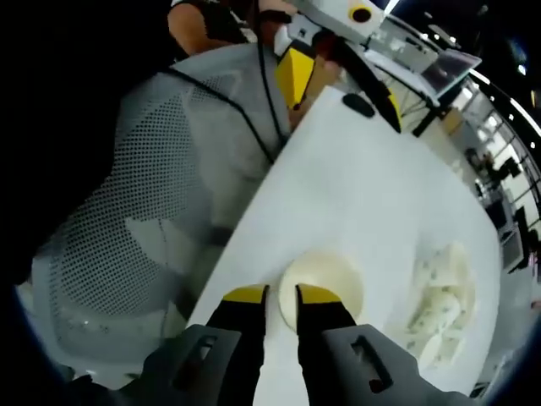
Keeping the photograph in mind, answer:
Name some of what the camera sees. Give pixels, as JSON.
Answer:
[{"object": "mesh-backed chair", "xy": [144, 211]}]

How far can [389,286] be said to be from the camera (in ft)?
0.690

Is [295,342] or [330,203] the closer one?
[295,342]

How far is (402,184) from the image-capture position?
1.020 ft

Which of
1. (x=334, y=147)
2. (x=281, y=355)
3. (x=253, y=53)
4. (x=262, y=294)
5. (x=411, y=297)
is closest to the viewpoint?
(x=262, y=294)

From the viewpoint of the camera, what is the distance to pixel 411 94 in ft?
1.153

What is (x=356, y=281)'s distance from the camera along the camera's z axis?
197 mm

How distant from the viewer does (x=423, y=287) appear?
0.209m

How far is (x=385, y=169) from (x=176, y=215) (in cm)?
36.8

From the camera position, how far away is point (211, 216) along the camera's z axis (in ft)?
0.720

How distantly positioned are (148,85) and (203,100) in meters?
0.066

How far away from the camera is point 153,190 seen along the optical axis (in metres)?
0.144

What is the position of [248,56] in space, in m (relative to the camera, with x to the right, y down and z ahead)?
(-0.042, -0.195, 0.171)

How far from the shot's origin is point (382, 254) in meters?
0.232

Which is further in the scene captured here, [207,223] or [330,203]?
[330,203]

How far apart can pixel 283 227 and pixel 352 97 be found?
42.0 cm

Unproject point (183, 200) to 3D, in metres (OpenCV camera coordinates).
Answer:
(-0.106, -0.006, 0.179)

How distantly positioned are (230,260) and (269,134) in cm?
19.3
